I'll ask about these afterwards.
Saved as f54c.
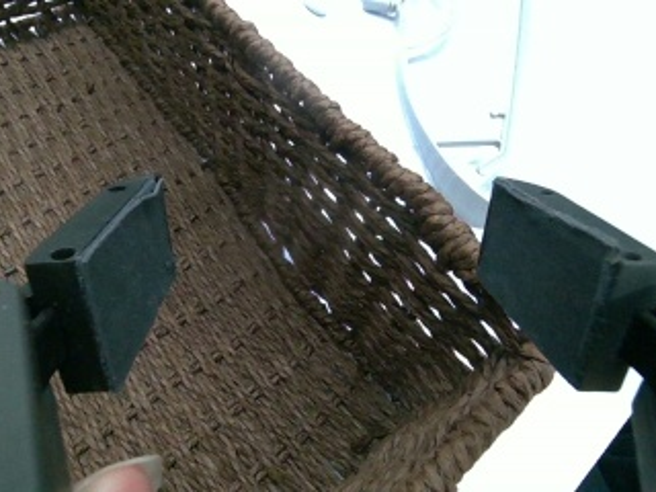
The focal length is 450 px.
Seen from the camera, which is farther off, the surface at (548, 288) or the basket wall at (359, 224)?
basket wall at (359, 224)

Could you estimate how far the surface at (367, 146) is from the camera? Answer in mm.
141

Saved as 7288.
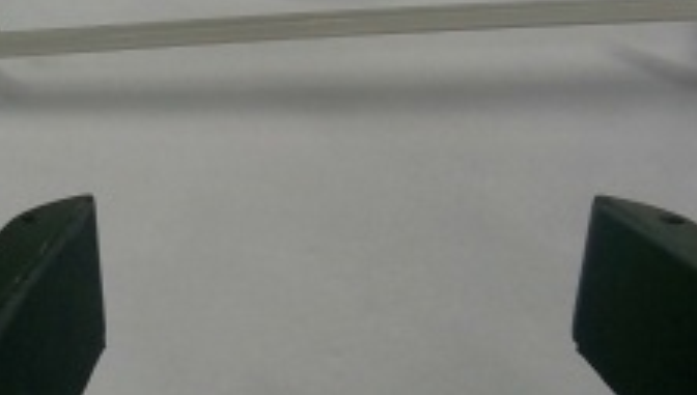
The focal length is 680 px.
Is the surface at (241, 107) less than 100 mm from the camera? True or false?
false

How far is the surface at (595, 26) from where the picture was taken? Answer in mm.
245

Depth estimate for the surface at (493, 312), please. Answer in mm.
187

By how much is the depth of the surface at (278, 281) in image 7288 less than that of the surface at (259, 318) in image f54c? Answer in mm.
36

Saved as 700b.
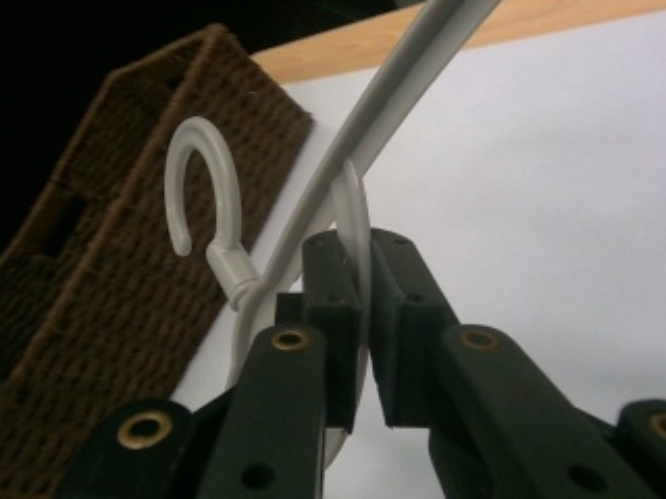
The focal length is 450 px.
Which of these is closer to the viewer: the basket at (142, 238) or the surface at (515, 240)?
surface at (515, 240)

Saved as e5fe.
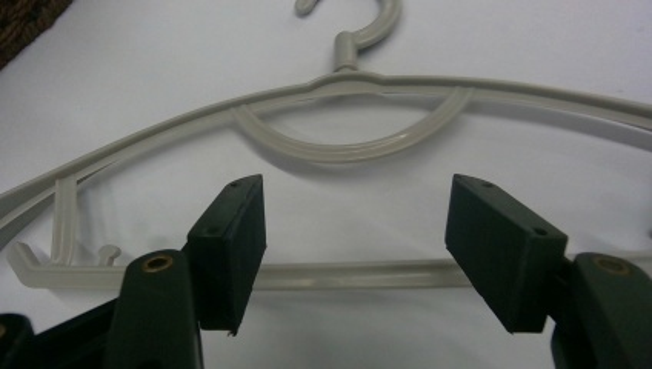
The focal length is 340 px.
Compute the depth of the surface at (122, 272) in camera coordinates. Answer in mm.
148

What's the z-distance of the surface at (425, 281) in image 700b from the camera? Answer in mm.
86

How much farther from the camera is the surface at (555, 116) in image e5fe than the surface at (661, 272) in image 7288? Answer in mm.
74

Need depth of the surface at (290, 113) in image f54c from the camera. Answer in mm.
163

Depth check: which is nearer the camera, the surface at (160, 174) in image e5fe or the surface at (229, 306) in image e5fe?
surface at (229, 306) in image e5fe

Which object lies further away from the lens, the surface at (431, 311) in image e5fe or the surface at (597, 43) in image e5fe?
surface at (597, 43) in image e5fe

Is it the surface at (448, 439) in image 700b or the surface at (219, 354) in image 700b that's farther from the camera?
surface at (219, 354) in image 700b

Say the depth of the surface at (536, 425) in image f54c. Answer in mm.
223

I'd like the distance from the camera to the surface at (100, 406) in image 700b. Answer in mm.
327

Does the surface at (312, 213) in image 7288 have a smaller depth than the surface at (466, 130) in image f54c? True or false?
true

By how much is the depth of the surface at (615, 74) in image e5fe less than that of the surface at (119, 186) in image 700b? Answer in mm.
383

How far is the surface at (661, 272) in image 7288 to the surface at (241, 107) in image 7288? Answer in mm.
161

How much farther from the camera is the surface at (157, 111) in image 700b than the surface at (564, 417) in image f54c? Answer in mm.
318

